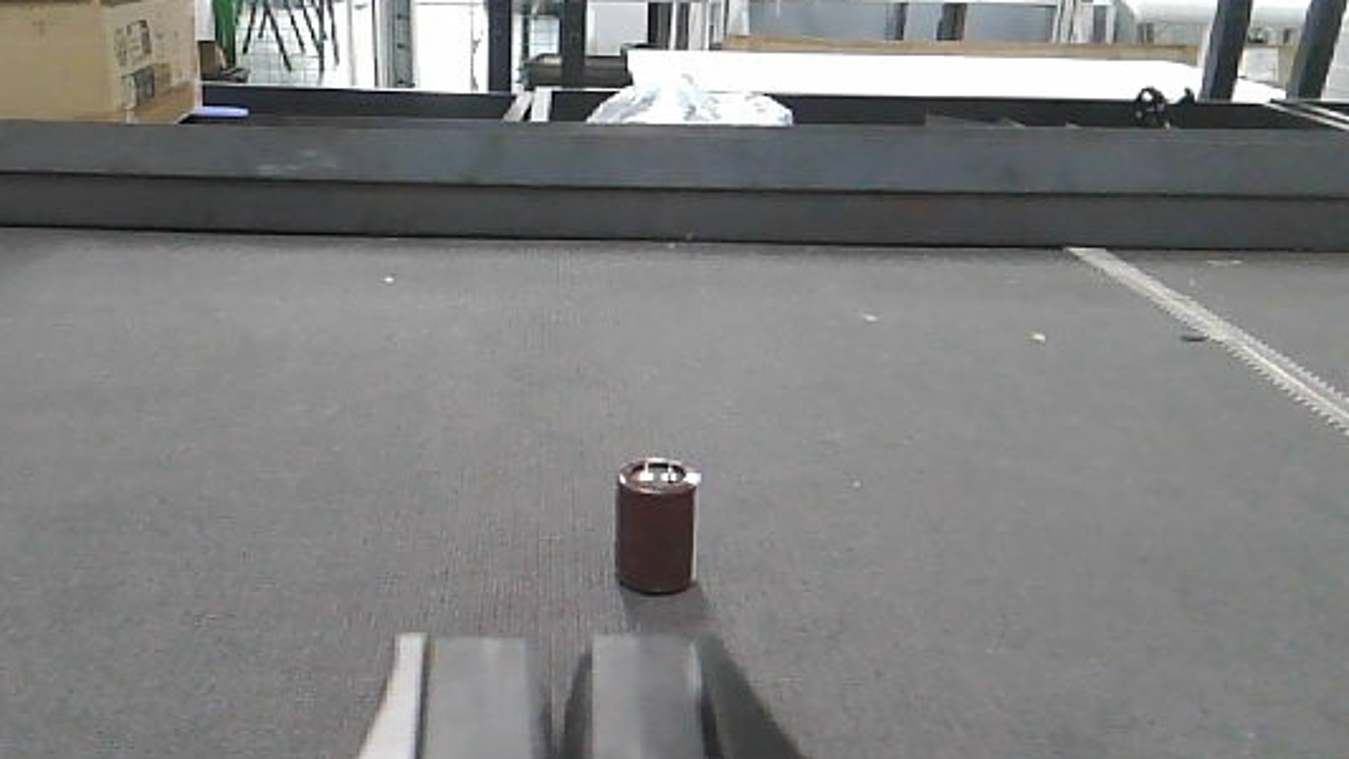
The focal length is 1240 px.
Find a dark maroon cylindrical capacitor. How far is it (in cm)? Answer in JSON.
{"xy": [651, 487], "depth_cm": 43.1}
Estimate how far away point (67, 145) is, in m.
0.898
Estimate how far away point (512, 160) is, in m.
0.898
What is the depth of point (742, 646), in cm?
42.2
